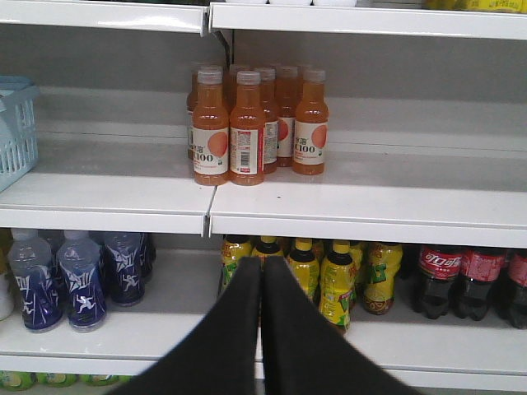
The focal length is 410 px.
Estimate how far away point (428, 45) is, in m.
0.858
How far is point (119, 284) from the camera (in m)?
0.858
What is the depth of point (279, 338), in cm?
7.6
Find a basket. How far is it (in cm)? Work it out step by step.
Position in the image: (19, 154)
Opposite edges: (19, 76), (19, 178)
Size in pixels = 178 - 76 = 102 px
Real size ≈ 18.7 cm
Depth = focal length * real size / size in pixels = 410 * 18.7 / 102 = 75.2 cm
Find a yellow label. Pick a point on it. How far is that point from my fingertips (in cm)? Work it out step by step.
Where the fingertips would meet: pixel (262, 286), depth ≈ 12.0 cm
Yellow label: pixel (338, 279), depth ≈ 75.0 cm
Ahead = object depth - fingertip depth = 75.0 - 12.0 = 63.0 cm
Right of the fingertips ≈ 14.0 cm
Down from the fingertips ≈ 14.4 cm
Total distance = sqrt(ahead^2 + right^2 + down^2) = sqrt(63.0^2 + 14.0^2 + 14.4^2) = 66.1 cm
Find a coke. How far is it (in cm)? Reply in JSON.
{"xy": [440, 261], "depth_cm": 81.4}
